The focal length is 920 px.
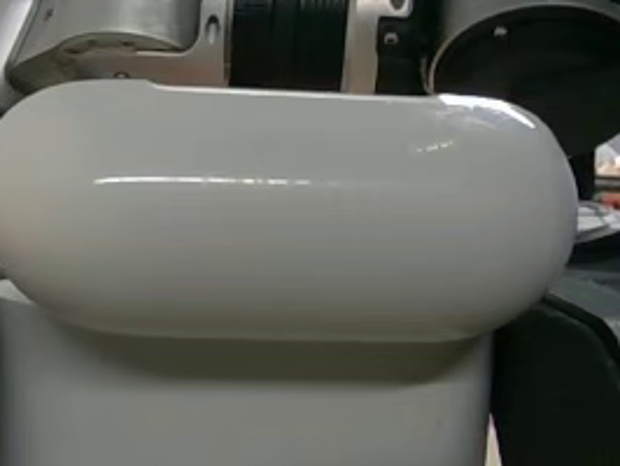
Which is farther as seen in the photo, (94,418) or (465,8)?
(465,8)

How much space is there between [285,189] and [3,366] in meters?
0.032

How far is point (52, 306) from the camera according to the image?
7.7cm

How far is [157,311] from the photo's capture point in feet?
0.251

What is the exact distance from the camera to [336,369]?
0.087 meters

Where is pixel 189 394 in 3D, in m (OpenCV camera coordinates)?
(-0.011, 0.015, 0.085)

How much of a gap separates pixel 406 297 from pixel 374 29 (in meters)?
0.231

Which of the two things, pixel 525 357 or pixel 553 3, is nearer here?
pixel 525 357

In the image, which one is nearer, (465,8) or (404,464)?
(404,464)

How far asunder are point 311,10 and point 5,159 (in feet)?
0.755

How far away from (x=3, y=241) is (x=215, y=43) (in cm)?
22.2

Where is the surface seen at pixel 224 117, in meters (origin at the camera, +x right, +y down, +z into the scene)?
(-0.008, -0.010, 0.079)

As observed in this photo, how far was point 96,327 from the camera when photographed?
79 millimetres

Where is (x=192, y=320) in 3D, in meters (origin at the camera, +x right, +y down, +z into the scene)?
(-0.010, 0.007, 0.078)

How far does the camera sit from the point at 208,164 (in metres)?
0.076

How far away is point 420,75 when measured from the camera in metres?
0.304

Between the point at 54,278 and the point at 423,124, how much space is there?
0.112 feet

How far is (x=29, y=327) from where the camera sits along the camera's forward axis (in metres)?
0.082

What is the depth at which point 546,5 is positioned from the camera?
0.285 m

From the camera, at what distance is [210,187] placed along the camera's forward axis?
7.5 cm
